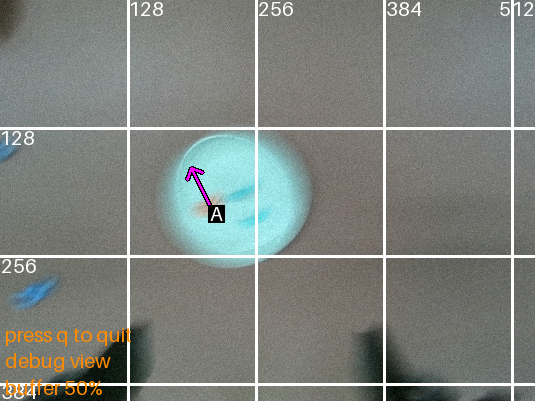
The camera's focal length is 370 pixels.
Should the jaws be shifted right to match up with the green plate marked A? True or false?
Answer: false
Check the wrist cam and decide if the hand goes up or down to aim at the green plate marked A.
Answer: up
